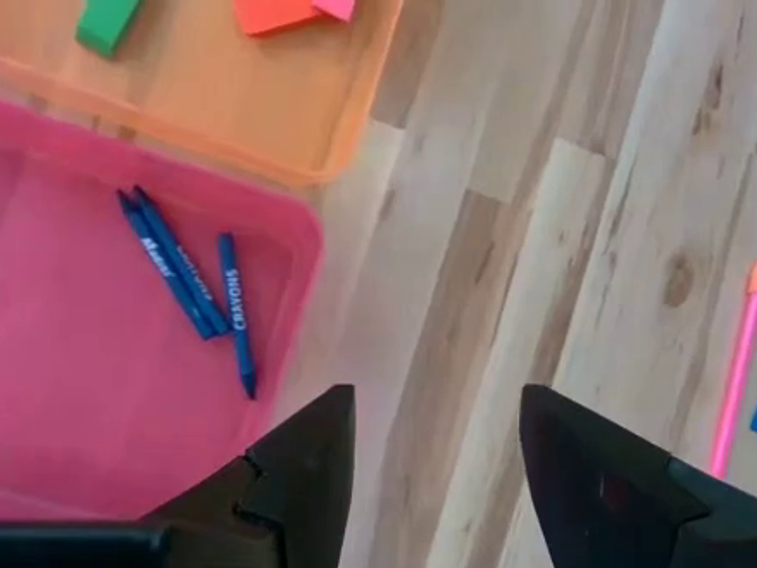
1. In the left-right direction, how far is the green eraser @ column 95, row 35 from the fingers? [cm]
Approximately 16.0 cm to the left.
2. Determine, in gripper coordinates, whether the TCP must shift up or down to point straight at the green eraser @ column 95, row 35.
Move the gripper up.
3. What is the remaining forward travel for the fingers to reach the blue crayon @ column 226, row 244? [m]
0.188 m forward.
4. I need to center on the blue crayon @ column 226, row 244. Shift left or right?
Left, as far as I can tell.
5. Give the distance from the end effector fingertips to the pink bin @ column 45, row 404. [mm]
approx 257 mm
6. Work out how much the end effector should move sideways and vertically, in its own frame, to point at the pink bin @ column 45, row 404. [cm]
Go 19.0 cm to the left and 8.3 cm down.
